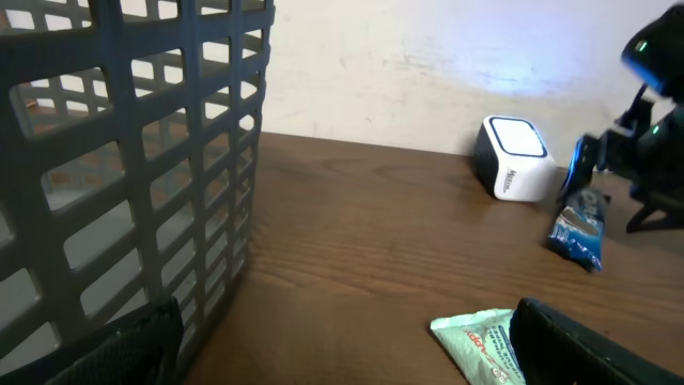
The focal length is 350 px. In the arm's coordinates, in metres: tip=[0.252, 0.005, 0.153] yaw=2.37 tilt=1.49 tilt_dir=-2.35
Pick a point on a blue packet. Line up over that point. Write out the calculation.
Blue packet: pixel (575, 236)
Where the gripper would land: below the picture
Error right in the picture ~ 0.282 m
Error up in the picture ~ 0.248 m
Picture right, in the arm's axes = (cos(yaw), sin(yaw)) = (cos(2.37), sin(2.37)) = (-0.717, 0.697)
Picture up, in the arm's axes = (-sin(yaw), cos(yaw)) = (-0.697, -0.717)
Move = error right * picture right + error up * picture up = 0.282 * (-0.717, 0.697) + 0.248 * (-0.697, -0.717) = (-0.375, 0.019) m
Target = tip + move = (0.252, 0.005) + (-0.375, 0.019) = (-0.123, 0.024) m
Distance to move = sqrt((-0.375)**2 + 0.019**2) = 0.375 m
Lined up before the move (within 0.02 m)? 0.375 >= 0.02, so no
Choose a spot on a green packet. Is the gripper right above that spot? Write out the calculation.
Green packet: pixel (473, 335)
Where the gripper would land: below the picture
Error right in the picture ~ 0.120 m
Error up in the picture ~ 0.110 m
Picture right, in the arm's axes = (cos(yaw), sin(yaw)) = (cos(2.37), sin(2.37)) = (-0.717, 0.697)
Picture up, in the arm's axes = (-sin(yaw), cos(yaw)) = (-0.697, -0.717)
Move = error right * picture right + error up * picture up = 0.120 * (-0.717, 0.697) + 0.110 * (-0.697, -0.717) = (-0.163, 0.005) m
Target = tip + move = (0.252, 0.005) + (-0.163, 0.005) = (0.089, 0.010) m
Distance to move = sqrt((-0.163)**2 + 0.005**2) = 0.163 m
Lined up (within 0.02 m)? 0.163 >= 0.02, so no
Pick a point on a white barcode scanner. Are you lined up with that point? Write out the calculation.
White barcode scanner: pixel (514, 159)
Where the gripper would land: below the picture
Error right in the picture ~ 0.244 m
Error up in the picture ~ 0.362 m
Picture right, in the arm's axes = (cos(yaw), sin(yaw)) = (cos(2.37), sin(2.37)) = (-0.717, 0.697)
Picture up, in the arm's axes = (-sin(yaw), cos(yaw)) = (-0.697, -0.717)
Move = error right * picture right + error up * picture up = 0.244 * (-0.717, 0.697) + 0.362 * (-0.697, -0.717) = (-0.427, -0.089) m
Target = tip + move = (0.252, 0.005) + (-0.427, -0.089) = (-0.175, -0.084) m
Distance to move = sqrt((-0.427)**2 + (-0.089)**2) = 0.436 m
Lined up (within 0.02 m)? 0.436 >= 0.02, so no
